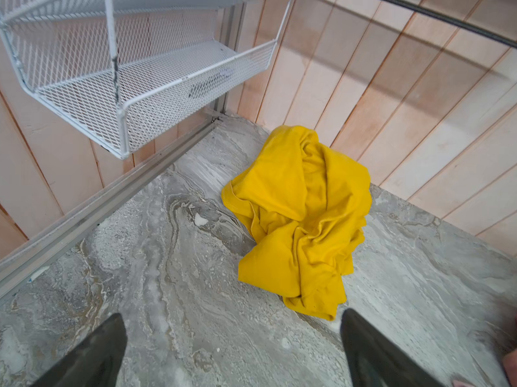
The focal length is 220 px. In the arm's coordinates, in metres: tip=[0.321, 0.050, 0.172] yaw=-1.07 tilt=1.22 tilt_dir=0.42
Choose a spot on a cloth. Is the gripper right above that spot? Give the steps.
Cloth: pixel (297, 220)
Going straight down, the gripper lands at: (195, 373)
Offset right in the picture ≈ 0.122 m
Offset up in the picture ≈ 0.159 m
Picture right, in the arm's axes = (cos(yaw), sin(yaw)) = (cos(-1.07), sin(-1.07)) = (0.480, -0.877)
Picture up, in the arm's axes = (-sin(yaw), cos(yaw)) = (0.877, 0.480)
Move = offset right × picture right + offset up × picture up = 0.122 × (0.480, -0.877) + 0.159 × (0.877, 0.480) = (0.198, -0.031) m
Goal = tip + move = (0.321, 0.050) + (0.198, -0.031) = (0.519, 0.019) m
Length of the move = √(0.198² + (-0.031)²) = 0.200 m
Lined up (within 0.02 m)? 0.200 ≥ 0.02, so no
